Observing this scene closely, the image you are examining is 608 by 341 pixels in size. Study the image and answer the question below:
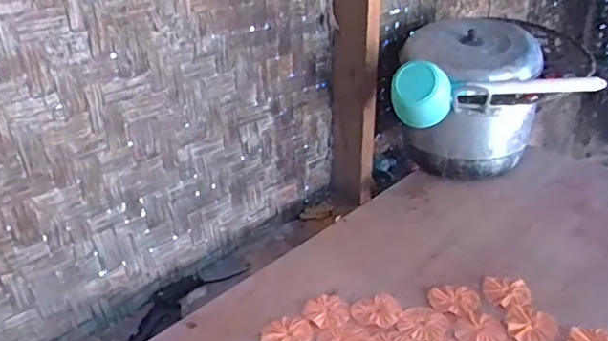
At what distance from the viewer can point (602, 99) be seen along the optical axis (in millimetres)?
2018

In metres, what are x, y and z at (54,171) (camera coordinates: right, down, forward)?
(-0.381, 0.002, 0.863)

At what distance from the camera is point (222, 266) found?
1.14 meters

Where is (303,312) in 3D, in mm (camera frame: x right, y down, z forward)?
(0, 228, 874)

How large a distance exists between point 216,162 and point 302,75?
0.27m

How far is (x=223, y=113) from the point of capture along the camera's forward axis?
1.06 meters

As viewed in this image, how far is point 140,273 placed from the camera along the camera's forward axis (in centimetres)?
103.0

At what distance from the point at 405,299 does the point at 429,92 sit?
1.311 feet

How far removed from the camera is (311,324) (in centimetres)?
84.8

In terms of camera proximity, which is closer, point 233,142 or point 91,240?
point 91,240

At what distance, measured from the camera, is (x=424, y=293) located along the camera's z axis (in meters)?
0.91

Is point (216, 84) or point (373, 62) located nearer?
point (216, 84)

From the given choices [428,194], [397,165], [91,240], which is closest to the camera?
[91,240]

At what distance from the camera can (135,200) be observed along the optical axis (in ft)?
3.23

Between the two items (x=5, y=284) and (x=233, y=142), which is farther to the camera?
(x=233, y=142)

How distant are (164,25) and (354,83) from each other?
1.449ft

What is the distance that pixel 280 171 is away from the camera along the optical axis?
3.983 ft

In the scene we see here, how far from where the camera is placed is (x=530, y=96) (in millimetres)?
1085

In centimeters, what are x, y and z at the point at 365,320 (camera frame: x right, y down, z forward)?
(9.7, 23.6, 85.3)

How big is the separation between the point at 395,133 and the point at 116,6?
2.556ft

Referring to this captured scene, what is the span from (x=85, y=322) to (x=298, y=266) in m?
0.38

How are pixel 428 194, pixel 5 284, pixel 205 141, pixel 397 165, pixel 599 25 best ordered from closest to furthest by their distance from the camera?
pixel 5 284 < pixel 205 141 < pixel 428 194 < pixel 397 165 < pixel 599 25

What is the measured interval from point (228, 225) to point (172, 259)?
5.48 inches
